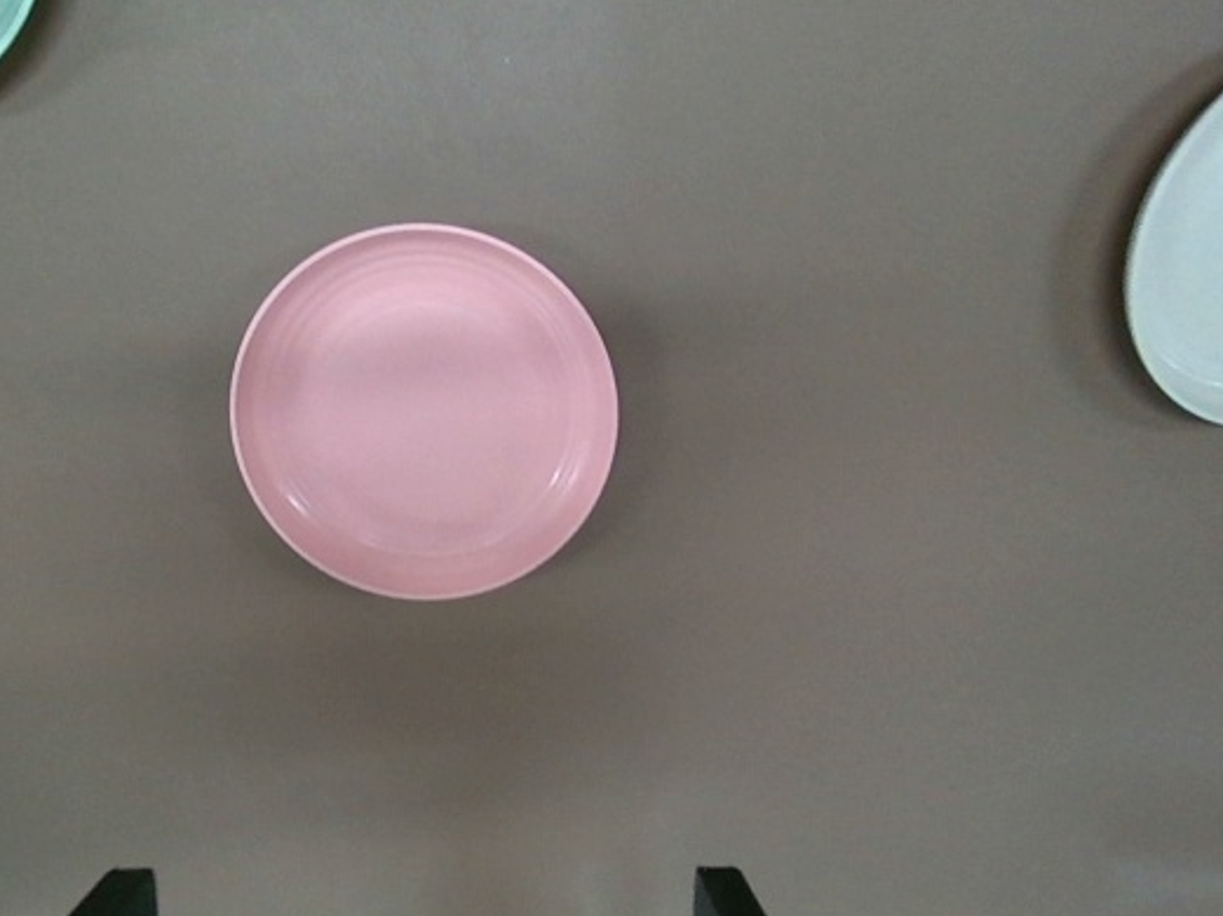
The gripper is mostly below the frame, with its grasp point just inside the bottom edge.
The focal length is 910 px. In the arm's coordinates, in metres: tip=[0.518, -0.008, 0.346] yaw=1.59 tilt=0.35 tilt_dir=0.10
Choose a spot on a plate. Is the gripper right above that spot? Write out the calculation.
Plate: pixel (423, 409)
Where the gripper would land: (443, 382)
Gap right in the image ≈ -0.011 m
Gap up in the image ≈ -0.014 m
Image right, in the arm's axes = (cos(yaw), sin(yaw)) = (cos(1.59), sin(1.59)) = (-0.019, 1.000)
Image up, in the arm's axes = (-sin(yaw), cos(yaw)) = (-1.000, -0.019)
Move = gap right * image right + gap up * image up = -0.011 * (-0.019, 1.000) + (-0.014) * (-1.000, -0.019) = (0.014, -0.011) m
Goal = tip + move = (0.518, -0.008) + (0.014, -0.011) = (0.532, -0.019) m
Length of the move = sqrt(0.014^2 + (-0.011)^2) = 0.018 m
Lined up (within 0.02 m)? 0.018 < 0.02, so yes
